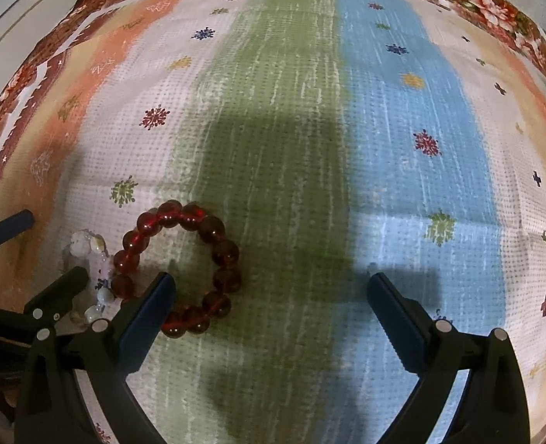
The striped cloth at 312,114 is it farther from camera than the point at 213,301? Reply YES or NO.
YES
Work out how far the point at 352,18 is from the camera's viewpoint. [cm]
17.7 centimetres
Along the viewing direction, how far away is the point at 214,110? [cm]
14.2 centimetres
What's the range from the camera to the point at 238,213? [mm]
121 millimetres
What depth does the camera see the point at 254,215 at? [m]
0.120 metres
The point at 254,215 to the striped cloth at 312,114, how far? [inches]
2.9 inches
